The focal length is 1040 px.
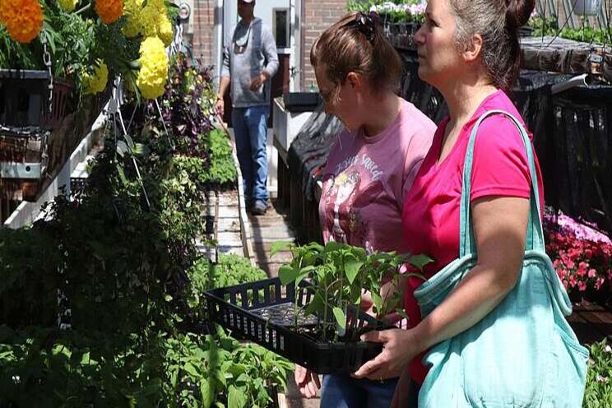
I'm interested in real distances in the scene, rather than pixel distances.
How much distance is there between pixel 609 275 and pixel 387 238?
14.3 ft

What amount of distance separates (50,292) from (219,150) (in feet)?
17.5

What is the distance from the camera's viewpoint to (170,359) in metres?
3.84

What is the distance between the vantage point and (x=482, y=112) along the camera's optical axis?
2.07m

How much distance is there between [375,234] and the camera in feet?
8.72

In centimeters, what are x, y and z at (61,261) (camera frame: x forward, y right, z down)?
(401, -94, 22)

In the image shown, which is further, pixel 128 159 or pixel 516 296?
pixel 128 159

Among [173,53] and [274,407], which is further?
[173,53]

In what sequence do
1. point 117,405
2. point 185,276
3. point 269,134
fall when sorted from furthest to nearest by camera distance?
point 269,134 > point 185,276 > point 117,405

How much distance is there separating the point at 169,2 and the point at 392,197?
219 cm

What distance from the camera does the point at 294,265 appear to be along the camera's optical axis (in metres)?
2.31

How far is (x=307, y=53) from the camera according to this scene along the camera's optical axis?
13695 millimetres

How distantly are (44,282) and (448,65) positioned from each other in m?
2.32

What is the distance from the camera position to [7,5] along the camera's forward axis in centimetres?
227

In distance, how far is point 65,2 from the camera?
278 cm

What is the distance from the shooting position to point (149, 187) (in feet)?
16.1

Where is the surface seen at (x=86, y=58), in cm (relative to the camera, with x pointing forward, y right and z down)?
(288, -61, -40)

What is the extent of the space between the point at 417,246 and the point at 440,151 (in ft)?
0.72

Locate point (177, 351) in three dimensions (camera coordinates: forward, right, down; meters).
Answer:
(3.98, -0.49, 0.56)

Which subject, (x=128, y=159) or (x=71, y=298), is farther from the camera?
(x=128, y=159)

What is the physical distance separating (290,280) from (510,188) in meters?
0.52

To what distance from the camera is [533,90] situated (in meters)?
6.05

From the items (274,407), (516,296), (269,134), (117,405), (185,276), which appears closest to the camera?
(516,296)
